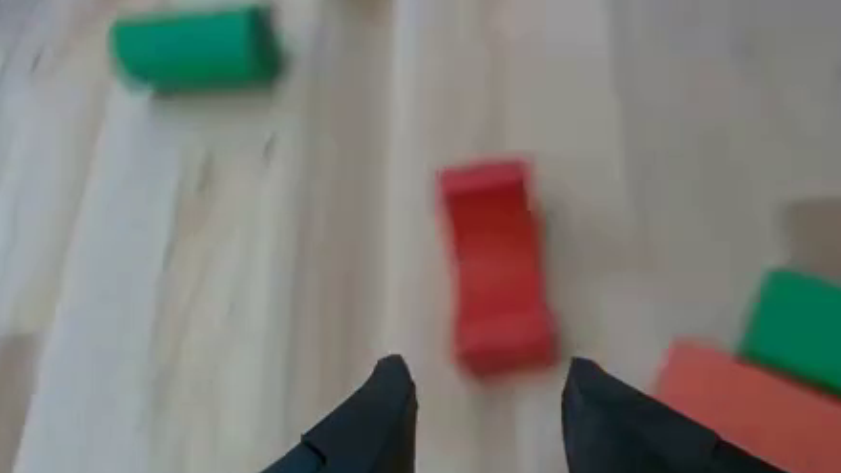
[request] When handing tools across in bottom-to-top image order, which of the small red block at (506, 324) or the orange block at (820, 439) passes over first?
[reply] the orange block
[request] If someone blew on the orange block at (820, 439) from the side facing away from the middle of the photo, which way would it drift in the image, right or left?
[reply] left
[request] If things can only be pushed rightward in the camera's view, which of the small red block at (506, 324) or the orange block at (820, 439) should be pushed to widen the gap between them?
[reply] the orange block
